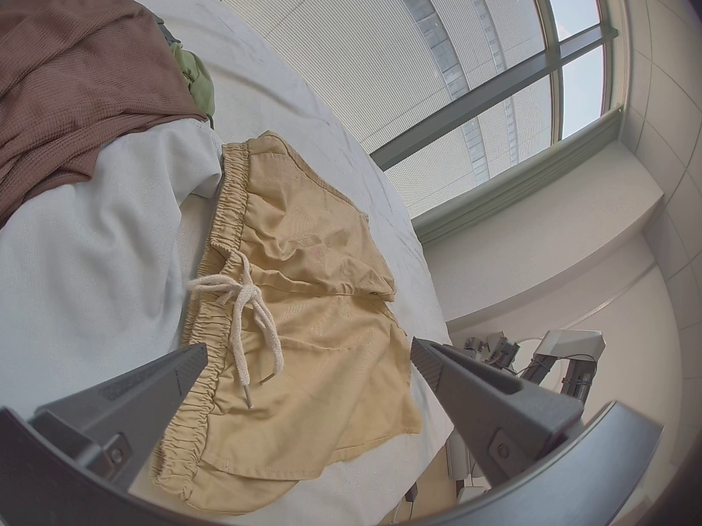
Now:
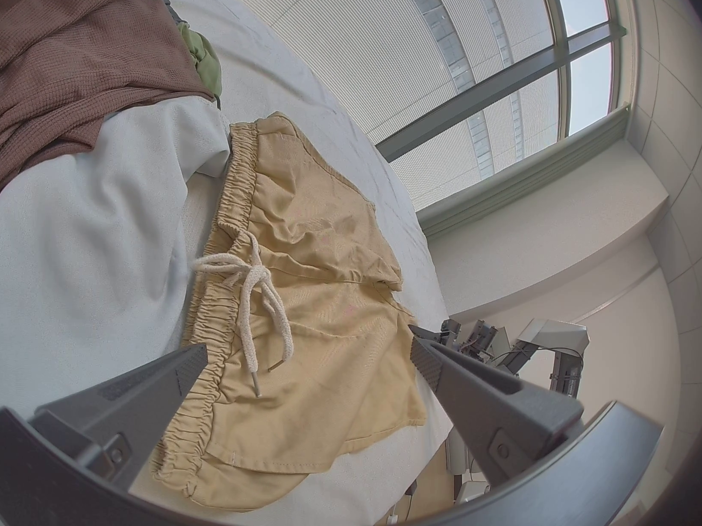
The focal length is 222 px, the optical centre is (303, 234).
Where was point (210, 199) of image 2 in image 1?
[203, 219]
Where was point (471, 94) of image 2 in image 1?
[465, 101]
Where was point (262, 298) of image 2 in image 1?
[253, 315]
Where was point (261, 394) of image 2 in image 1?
[253, 406]
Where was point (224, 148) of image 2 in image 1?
[216, 171]
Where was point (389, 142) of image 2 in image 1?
[384, 150]
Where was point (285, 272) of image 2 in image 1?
[277, 288]
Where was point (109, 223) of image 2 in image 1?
[108, 249]
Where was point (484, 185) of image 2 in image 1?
[478, 191]
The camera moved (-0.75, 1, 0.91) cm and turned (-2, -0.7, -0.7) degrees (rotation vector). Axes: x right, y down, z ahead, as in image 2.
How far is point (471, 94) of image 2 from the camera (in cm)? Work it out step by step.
Same point in image 1: (465, 101)
Lens distortion: too large to triangulate
Depth by eye: about 107.2 cm
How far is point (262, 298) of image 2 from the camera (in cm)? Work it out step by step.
Same point in image 1: (253, 315)
Lens distortion: small
Without the rotation = (253, 315) rotated by (2, 0.7, 0.7) degrees = (255, 306)
Disparity in y = 306 - 298 = 8 px, too small to triangulate
Depth by eye: about 17.8 cm
